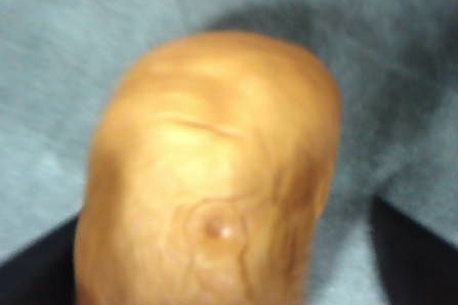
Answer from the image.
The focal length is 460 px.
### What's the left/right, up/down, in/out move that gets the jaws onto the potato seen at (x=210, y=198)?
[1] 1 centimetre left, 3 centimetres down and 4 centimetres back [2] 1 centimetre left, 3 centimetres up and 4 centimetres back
2

